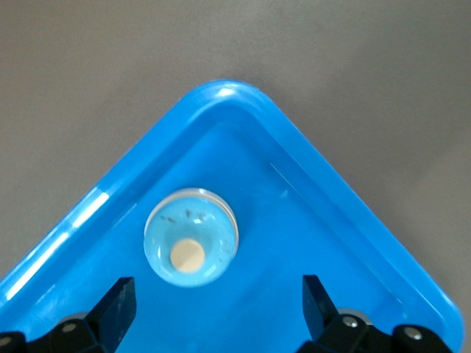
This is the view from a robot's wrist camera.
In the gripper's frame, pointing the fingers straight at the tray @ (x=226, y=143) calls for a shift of 4 millimeters right and 79 millimeters up.
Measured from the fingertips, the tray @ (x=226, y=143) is 91 millimeters away.
